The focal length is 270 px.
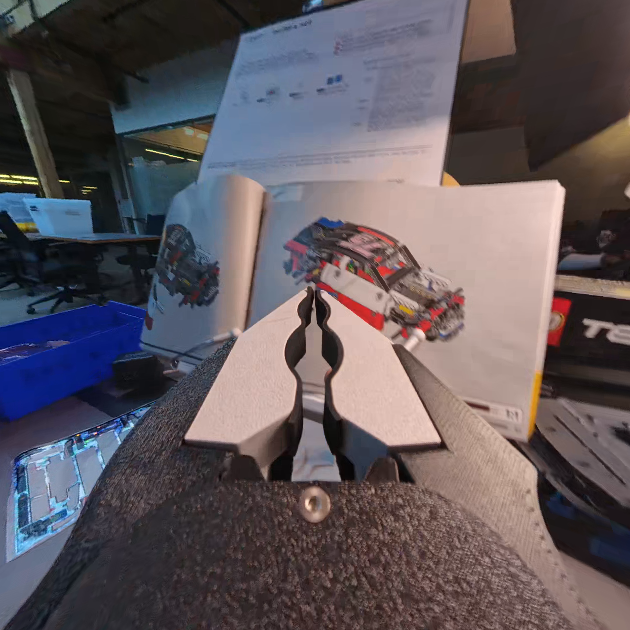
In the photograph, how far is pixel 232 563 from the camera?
43mm

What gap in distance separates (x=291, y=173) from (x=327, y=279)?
0.13 meters

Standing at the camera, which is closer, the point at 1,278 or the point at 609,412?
the point at 609,412

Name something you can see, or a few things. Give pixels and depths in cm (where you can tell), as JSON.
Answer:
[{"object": "blue bin", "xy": [64, 342]}, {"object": "printed sheet", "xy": [342, 100], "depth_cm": 29.6}, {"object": "sticker sheet", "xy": [47, 488], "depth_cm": 33.0}]

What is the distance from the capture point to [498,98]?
2887mm

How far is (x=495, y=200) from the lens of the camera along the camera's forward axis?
0.22 m

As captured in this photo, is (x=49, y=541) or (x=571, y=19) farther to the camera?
(x=49, y=541)

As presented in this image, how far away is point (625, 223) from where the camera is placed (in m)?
1.63

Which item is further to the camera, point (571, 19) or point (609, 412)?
point (609, 412)

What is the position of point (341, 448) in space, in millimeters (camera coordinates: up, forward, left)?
(-38, 76, -7)

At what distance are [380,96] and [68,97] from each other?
764.2cm

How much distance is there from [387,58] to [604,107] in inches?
7.94

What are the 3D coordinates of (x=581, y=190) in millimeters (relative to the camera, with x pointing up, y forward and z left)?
(1134, 2457, -2436)

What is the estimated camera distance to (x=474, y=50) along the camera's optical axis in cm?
255.5

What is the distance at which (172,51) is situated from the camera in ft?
13.00

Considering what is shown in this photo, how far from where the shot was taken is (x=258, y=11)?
10.598 ft

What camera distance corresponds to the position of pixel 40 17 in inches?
126.49

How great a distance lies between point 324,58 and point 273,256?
0.25 m
